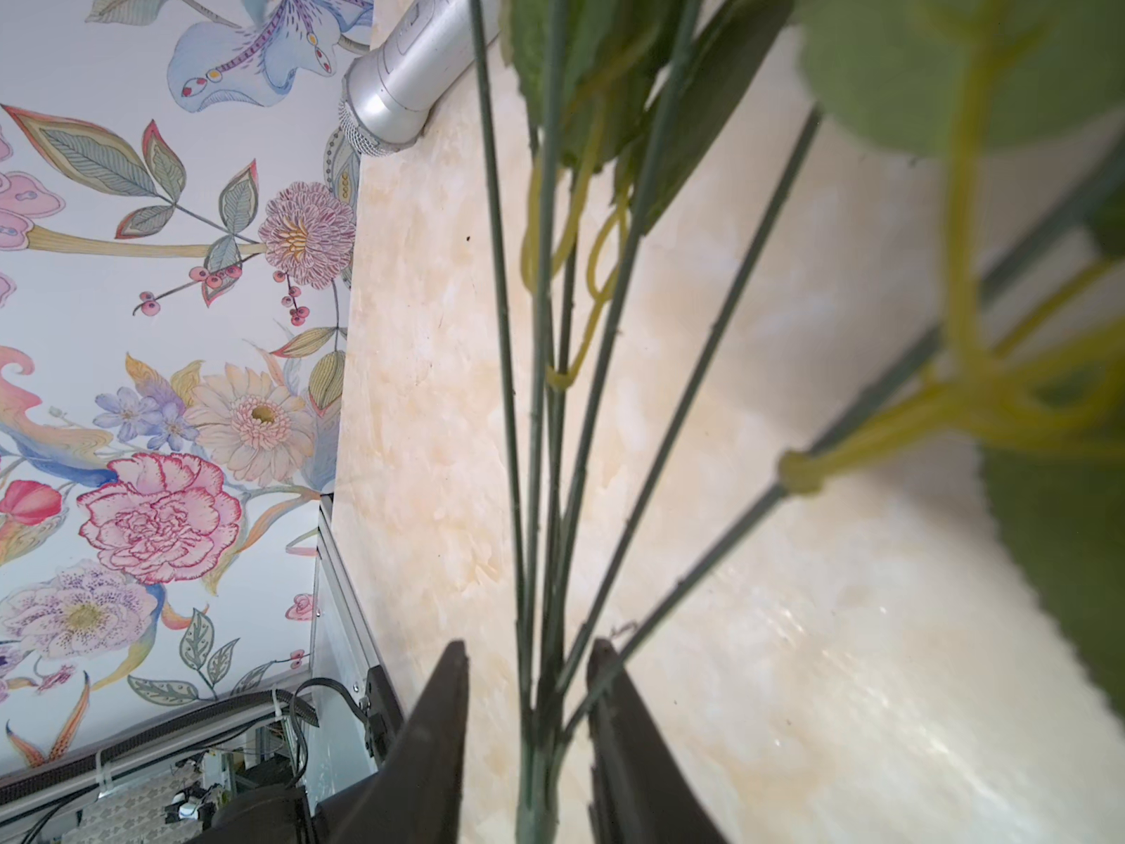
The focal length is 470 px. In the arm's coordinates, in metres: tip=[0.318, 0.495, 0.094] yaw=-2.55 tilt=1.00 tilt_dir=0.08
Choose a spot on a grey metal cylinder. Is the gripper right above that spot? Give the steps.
Grey metal cylinder: at (409, 72)
Going straight down, the gripper lands at: (532, 673)
Gap right in the picture ≈ -0.152 m
Gap up in the picture ≈ 0.199 m
Picture right, in the arm's axes = (cos(yaw), sin(yaw)) = (cos(-2.55), sin(-2.55)) = (-0.830, -0.558)
Picture up, in the arm's axes = (-sin(yaw), cos(yaw)) = (0.558, -0.830)
Move = gap right × picture right + gap up × picture up = -0.152 × (-0.830, -0.558) + 0.199 × (0.558, -0.830) = (0.237, -0.080) m
Target = tip + move = (0.318, 0.495) + (0.237, -0.080) = (0.555, 0.415) m
Length of the move = √(0.237² + (-0.080)²) = 0.250 m
Lined up (within 0.02 m)? 0.250 ≥ 0.02, so no
